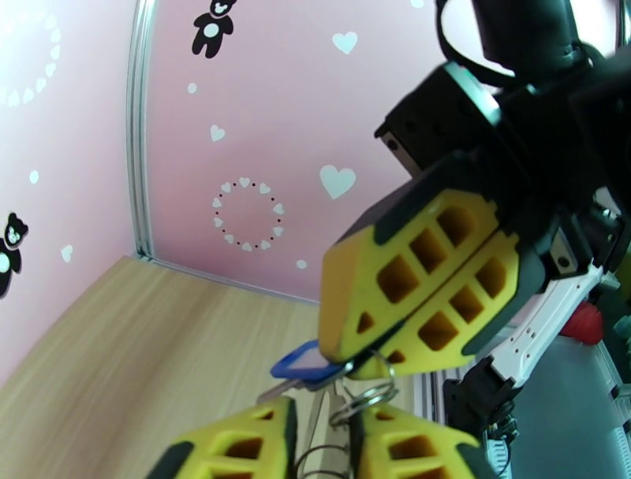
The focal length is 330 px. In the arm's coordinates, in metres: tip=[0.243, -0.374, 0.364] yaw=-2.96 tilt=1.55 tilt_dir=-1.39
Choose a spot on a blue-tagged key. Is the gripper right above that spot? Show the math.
Blue-tagged key: pixel (304, 365)
Going straight down, the gripper lands at: (331, 409)
Offset right in the image: about -0.009 m
Offset up in the image: about 0.015 m
Image right, in the arm's axes = (cos(yaw), sin(yaw)) = (cos(-2.96), sin(-2.96)) = (-0.984, -0.181)
Image up, in the arm's axes = (-sin(yaw), cos(yaw)) = (0.181, -0.984)
Move = offset right * image right + offset up * image up = -0.009 * (-0.984, -0.181) + 0.015 * (0.181, -0.984) = (0.012, -0.013) m
Goal = tip + move = (0.243, -0.374) + (0.012, -0.013) = (0.255, -0.387) m
Distance to move = sqrt(0.012^2 + (-0.013)^2) = 0.018 m
Lined up (within 0.02 m)? 0.018 < 0.02, so yes
